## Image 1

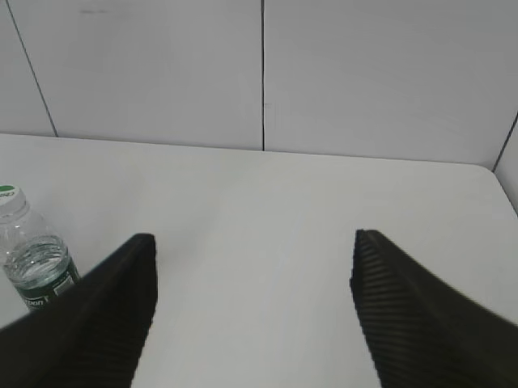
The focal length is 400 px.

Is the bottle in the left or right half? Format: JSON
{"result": "left"}
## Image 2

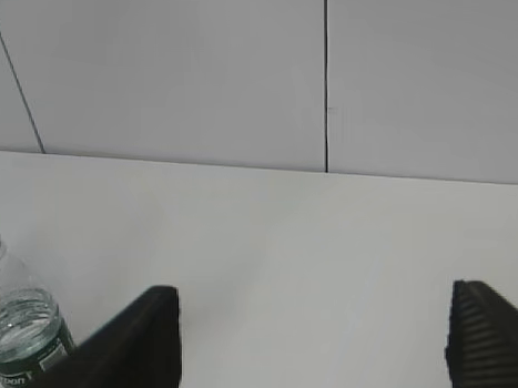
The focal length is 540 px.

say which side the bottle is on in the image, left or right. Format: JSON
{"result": "left"}
